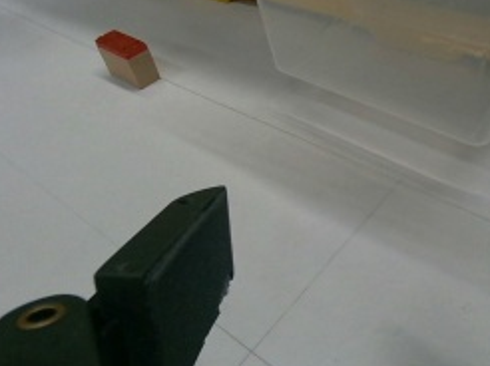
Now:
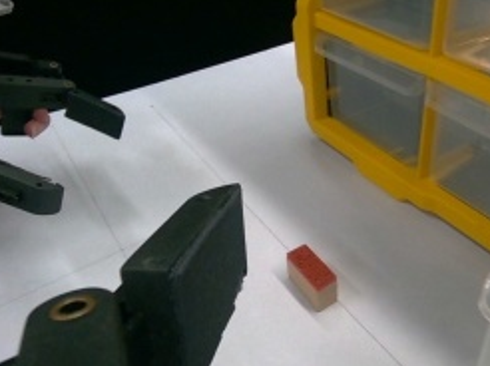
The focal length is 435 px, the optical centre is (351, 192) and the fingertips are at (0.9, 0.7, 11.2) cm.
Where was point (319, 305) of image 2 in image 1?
[139, 81]
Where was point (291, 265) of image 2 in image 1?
[102, 50]
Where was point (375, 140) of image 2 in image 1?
out of view
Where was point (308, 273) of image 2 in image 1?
[116, 48]
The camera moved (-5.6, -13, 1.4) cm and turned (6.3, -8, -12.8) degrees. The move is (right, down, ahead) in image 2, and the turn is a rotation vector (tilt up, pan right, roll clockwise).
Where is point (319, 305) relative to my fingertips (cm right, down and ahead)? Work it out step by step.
Same point in image 1: (139, 81)
Lens distortion: small
Without the rotation = (139, 81) rotated by (-6.3, 8, 12.8) degrees = (236, 101)
Disparity in y = 101 - 305 = -204 px
Pixels from centre = 101 - 192 = -91 px
Depth = (focal length * move down - pixels from centre * move ahead) / disparity = (435 * (-13) - (-91) * 1.4) / (-204) = (-5655 - (-127.4)) / (-204) = -5527.6 / (-204) = 27.1 cm
Right of the camera = (x - centre x) * depth / focal length = (319 - 351) * 27.1 / 435 = -2.0 cm
Down from the camera = (y - centre y) * depth / focal length = (305 - 192) * 27.1 / 435 = 7.0 cm
Offset = (right, down, depth) - fingertips = (-2.0, 7.0, 27.1) - (0.9, 0.7, 11.2) = (-2.9, 6.3, 15.9) cm
Would the fingertips close on that exact spot? no
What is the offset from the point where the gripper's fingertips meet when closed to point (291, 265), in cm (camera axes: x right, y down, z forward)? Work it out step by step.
Same point in image 1: (102, 50)
Lens distortion: small
Without the rotation = (102, 50) rotated by (-6.3, 8, 12.8) degrees = (212, 68)
Disparity in y = 68 - 265 = -197 px
Pixels from centre = 68 - 192 = -124 px
Depth = (focal length * move down - pixels from centre * move ahead) / disparity = (435 * (-13) - (-124) * 1.4) / (-197) = (-5655 - (-173.6)) / (-197) = -5481.4 / (-197) = 27.8 cm
Right of the camera = (x - centre x) * depth / focal length = (291 - 351) * 27.8 / 435 = -3.8 cm
Down from the camera = (y - centre y) * depth / focal length = (265 - 192) * 27.8 / 435 = 4.7 cm
Offset = (right, down, depth) - fingertips = (-3.8, 4.7, 27.8) - (0.9, 0.7, 11.2) = (-4.7, 4.0, 16.6) cm
Would the fingertips close on that exact spot? no
